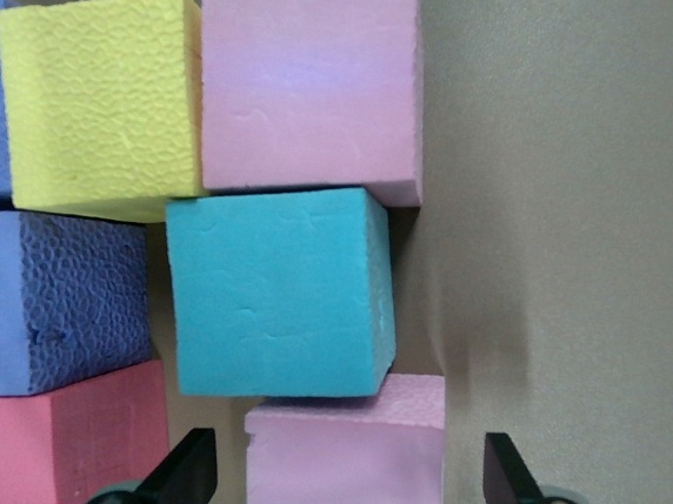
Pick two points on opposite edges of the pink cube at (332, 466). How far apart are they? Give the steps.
True size ≈ 5.7 cm
Edges: (248, 466), (441, 466)
Size in pixels = 441 - 248 = 193 px
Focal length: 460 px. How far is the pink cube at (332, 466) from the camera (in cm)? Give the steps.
Depth = focal length · true size / size in pixels = 460 · 5.7 / 193 = 13.6 cm
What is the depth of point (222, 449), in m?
0.20
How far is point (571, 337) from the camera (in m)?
0.18
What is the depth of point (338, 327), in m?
0.13
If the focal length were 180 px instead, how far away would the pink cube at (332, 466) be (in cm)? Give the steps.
Depth = focal length · true size / size in pixels = 180 · 5.7 / 193 = 5.3 cm
